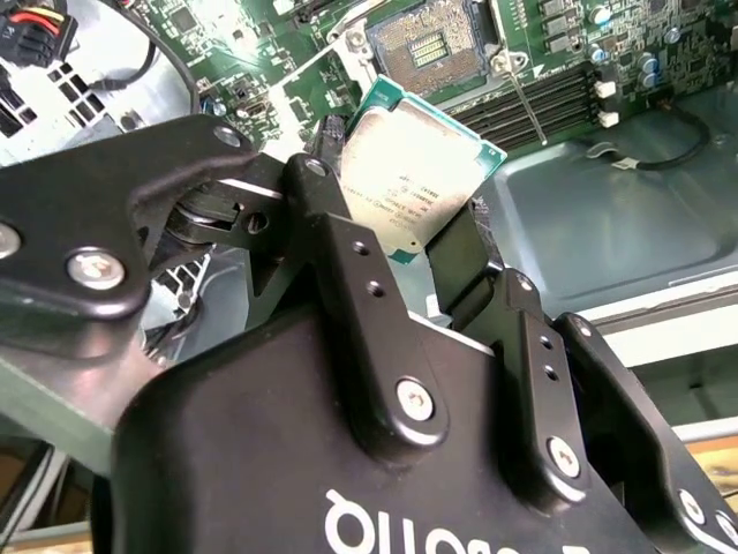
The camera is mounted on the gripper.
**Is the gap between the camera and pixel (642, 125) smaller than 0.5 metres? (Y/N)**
Y.

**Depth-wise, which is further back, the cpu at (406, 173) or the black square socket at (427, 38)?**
The black square socket.

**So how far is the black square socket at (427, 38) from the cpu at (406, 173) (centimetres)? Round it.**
15 centimetres.

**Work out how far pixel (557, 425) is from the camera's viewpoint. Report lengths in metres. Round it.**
0.08 metres.

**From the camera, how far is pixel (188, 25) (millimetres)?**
259 millimetres.

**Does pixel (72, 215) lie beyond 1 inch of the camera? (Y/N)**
Y.

